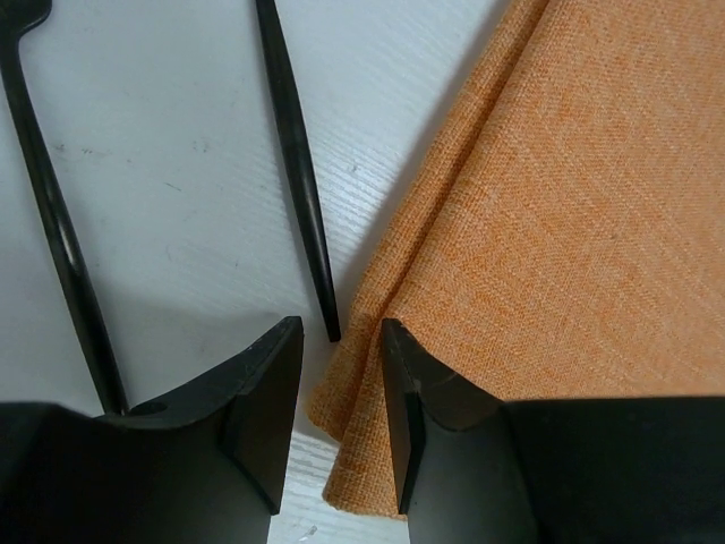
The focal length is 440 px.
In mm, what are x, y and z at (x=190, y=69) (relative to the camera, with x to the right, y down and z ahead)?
(-53, -63, 133)

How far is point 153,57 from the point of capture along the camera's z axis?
0.129 metres

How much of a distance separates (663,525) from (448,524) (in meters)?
0.039

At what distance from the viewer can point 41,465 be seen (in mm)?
33

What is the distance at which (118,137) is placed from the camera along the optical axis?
0.129 metres

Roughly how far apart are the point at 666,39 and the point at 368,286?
171mm

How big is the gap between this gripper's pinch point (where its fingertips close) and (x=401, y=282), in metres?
0.024

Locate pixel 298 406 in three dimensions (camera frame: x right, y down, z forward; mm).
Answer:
(-24, 46, 160)

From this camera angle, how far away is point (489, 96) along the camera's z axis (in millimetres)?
157

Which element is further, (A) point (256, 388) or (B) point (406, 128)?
(B) point (406, 128)

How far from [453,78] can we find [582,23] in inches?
2.05

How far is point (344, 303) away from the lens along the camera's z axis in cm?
16.0

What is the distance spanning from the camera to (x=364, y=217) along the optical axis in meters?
0.159

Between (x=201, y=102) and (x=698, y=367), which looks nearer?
(x=201, y=102)

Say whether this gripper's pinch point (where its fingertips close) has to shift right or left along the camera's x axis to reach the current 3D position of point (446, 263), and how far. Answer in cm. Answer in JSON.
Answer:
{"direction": "right", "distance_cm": 3.4}

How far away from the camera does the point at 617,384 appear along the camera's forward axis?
20.9 cm

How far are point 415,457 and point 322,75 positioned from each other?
4.90 inches

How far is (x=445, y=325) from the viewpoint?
0.158 meters

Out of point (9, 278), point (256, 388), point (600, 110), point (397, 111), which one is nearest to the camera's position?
point (256, 388)

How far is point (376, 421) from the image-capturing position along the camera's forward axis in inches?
5.70

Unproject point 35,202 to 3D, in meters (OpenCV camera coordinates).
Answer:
(-0.093, -0.021, 0.123)

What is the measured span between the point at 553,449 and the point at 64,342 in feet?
0.466

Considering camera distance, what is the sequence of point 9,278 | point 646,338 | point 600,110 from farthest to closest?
1. point 646,338
2. point 600,110
3. point 9,278

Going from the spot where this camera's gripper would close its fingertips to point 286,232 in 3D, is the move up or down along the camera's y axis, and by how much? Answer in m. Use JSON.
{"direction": "up", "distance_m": 0.032}

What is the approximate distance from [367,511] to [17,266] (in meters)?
0.130

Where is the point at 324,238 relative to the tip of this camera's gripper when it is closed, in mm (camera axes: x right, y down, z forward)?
(-8, -30, 3)
